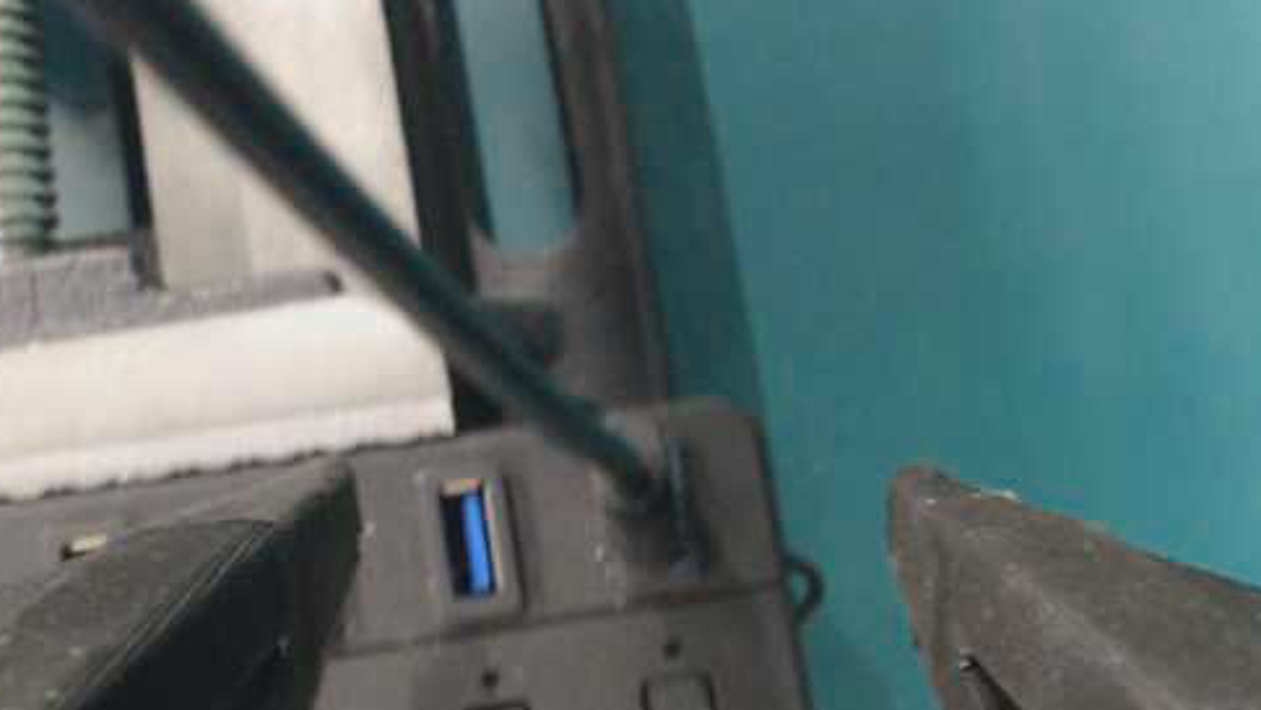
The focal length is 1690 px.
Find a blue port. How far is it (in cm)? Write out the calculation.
Pixel: (466, 526)
Edge pixels: (462, 481), (475, 598)
Span in pixels = √((475 − 462)² + (598 − 481)²) = 118 px
Physical span ≈ 1.3 cm
Depth = focal length × physical span ÷ span in pixels = 1690 × 1.3 ÷ 118 = 18.6 cm
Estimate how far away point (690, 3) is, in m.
0.259
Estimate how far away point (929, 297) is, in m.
0.254
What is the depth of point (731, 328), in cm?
25.2
